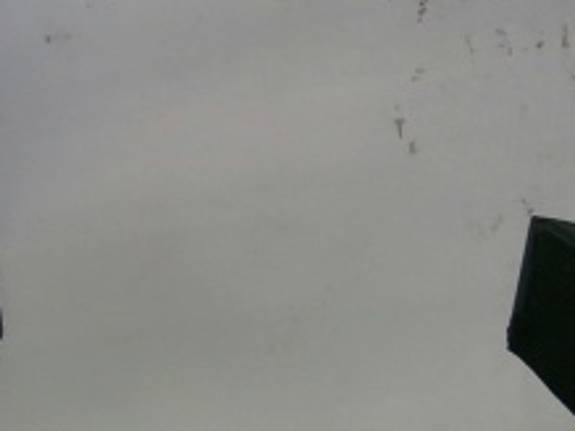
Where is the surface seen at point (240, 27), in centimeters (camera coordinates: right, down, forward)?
(-1.9, -7.3, 22.1)

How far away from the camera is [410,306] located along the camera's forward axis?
0.249m

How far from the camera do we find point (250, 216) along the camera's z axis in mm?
237

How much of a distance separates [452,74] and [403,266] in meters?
0.078

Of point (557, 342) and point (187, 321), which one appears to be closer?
point (557, 342)

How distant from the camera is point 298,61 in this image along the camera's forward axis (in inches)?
8.85

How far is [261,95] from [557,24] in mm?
113

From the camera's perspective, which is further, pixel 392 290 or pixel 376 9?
pixel 392 290

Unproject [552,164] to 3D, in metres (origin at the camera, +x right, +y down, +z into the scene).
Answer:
(0.101, -0.020, 0.239)

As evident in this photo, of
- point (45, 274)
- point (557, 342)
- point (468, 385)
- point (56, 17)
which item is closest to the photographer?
point (557, 342)

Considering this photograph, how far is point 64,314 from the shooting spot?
0.242 metres

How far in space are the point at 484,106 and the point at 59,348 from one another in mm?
205

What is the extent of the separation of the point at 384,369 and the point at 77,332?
135 mm

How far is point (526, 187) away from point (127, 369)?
183 mm

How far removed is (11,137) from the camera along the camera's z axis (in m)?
0.224

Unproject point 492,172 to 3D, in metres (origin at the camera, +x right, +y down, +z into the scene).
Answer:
(0.079, -0.017, 0.239)

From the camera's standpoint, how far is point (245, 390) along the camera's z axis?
0.833 ft

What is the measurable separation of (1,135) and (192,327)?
0.116 m

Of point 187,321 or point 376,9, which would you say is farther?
point 187,321

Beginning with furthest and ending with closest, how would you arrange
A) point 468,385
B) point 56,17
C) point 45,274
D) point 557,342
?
point 468,385
point 45,274
point 56,17
point 557,342

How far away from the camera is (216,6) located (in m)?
0.218

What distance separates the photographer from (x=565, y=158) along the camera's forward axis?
239 mm

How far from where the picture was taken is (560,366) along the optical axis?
9.3 cm
